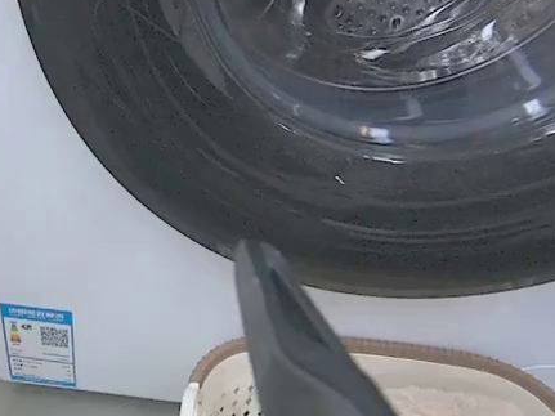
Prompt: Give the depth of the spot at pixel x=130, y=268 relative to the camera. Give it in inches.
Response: Around 20.4 inches

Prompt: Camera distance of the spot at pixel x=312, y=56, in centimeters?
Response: Around 46.8 centimeters

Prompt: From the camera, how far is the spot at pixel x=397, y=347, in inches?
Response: Around 22.4 inches

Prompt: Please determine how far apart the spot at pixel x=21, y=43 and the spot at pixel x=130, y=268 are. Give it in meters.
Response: Around 0.208 meters

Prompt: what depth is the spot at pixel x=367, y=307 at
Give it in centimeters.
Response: Around 54.8 centimeters

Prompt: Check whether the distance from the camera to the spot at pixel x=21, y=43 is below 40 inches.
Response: Yes

